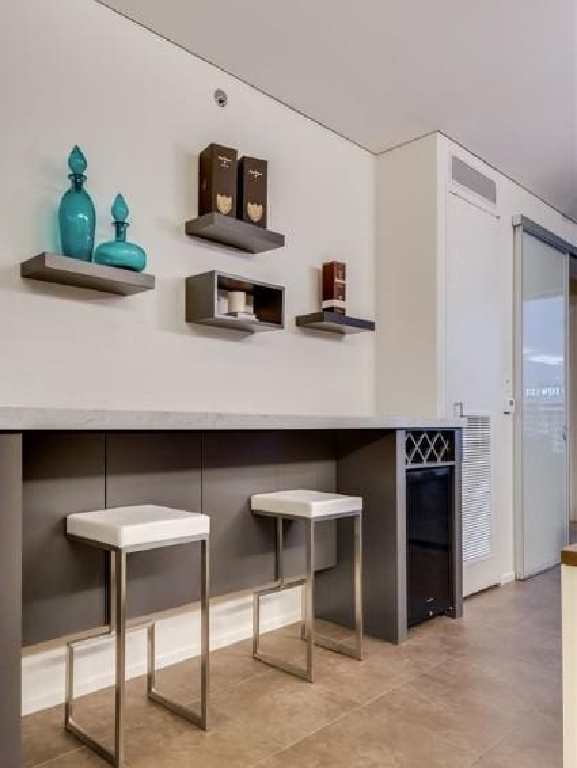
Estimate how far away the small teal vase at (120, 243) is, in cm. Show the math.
Endpoints: (120, 193), (120, 268)
True span ≈ 28.6 cm
Apparent span = 268 - 193 = 75 px
Focal length ≈ 600 px
Distance = focal length · true span / apparent span = 600 · 28.6 / 75 = 228.8 cm
